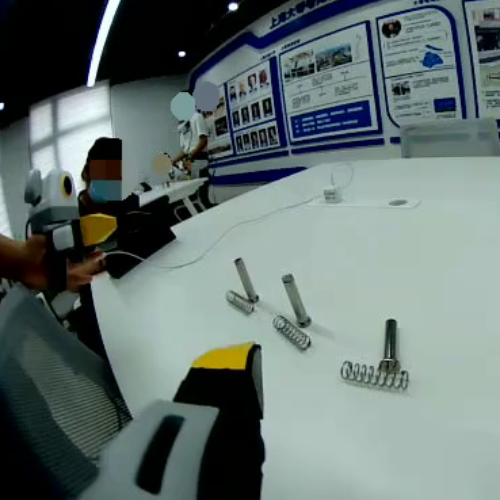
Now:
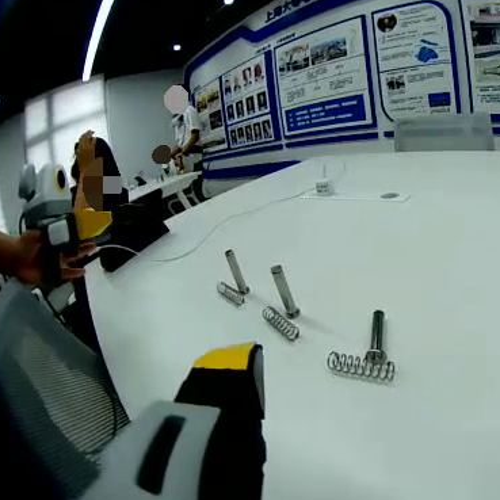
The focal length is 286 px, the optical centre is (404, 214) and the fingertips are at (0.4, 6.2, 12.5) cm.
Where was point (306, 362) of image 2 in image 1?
[318, 371]
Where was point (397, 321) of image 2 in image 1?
[410, 329]
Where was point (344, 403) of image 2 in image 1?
[358, 412]
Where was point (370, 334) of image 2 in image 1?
[384, 342]
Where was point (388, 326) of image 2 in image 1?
[401, 334]
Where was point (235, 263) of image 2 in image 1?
[244, 271]
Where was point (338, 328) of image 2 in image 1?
[349, 336]
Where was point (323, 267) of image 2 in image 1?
[333, 275]
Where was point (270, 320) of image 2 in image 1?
[281, 329]
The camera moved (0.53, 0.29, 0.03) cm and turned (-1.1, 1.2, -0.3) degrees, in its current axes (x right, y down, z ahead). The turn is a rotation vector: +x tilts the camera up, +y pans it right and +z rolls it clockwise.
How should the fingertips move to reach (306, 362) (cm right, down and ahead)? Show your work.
Same point in image 1: (318, 371)
Lens distortion: too large to triangulate
Depth ≈ 20.9 cm
Right of the camera ≈ -8.3 cm
Down from the camera ≈ 12.6 cm
Offset = (right, down, depth) − fingertips = (-8.3, 12.6, 20.9) − (0.4, 6.2, 12.5) = (-8.7, 6.4, 8.4) cm
Between the fingers? no
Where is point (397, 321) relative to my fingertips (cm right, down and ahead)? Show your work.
Same point in image 1: (410, 329)
Lens distortion: small
With the camera's turn undone = (410, 329) rotated by (1.1, -1.2, 0.3) degrees = (403, 323)
Parallax in x = 403 − 397 = 6 px, too small to triangulate
Depth ≈ 25.3 cm
Right of the camera ≈ -0.6 cm
Down from the camera ≈ 10.0 cm
Offset = (right, down, depth) − fingertips = (-0.6, 10.0, 25.3) − (0.4, 6.2, 12.5) = (-1.0, 3.8, 12.8) cm
Between the fingers? no
